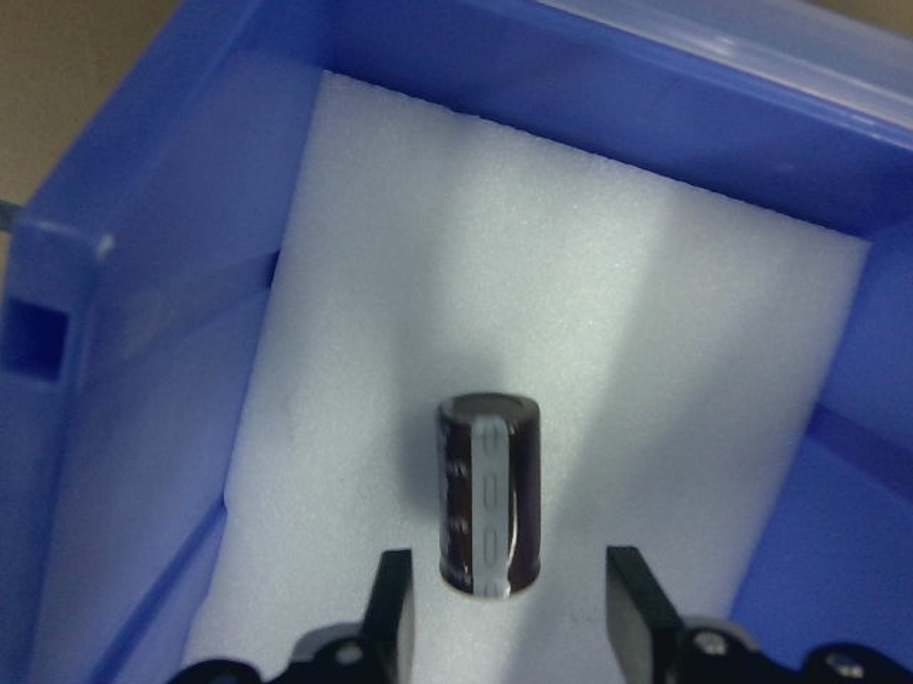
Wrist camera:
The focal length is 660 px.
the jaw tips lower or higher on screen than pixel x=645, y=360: lower
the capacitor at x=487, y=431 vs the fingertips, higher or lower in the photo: higher
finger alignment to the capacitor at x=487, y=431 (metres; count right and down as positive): -0.004, -0.031
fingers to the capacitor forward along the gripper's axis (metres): 0.031
